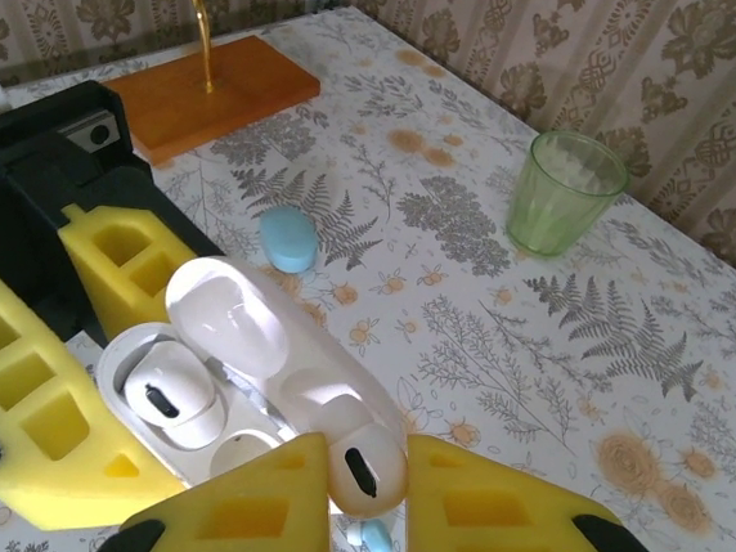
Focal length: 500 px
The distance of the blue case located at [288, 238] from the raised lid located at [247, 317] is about 31 cm.
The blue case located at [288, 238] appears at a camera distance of 40 cm.
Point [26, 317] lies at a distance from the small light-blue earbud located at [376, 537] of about 25 cm.
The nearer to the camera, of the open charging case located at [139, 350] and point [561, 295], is the open charging case located at [139, 350].
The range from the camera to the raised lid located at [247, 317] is 10 cm.
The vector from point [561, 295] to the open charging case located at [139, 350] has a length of 41 cm.
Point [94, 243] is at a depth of 11 cm.
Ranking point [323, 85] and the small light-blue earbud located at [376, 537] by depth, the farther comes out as point [323, 85].
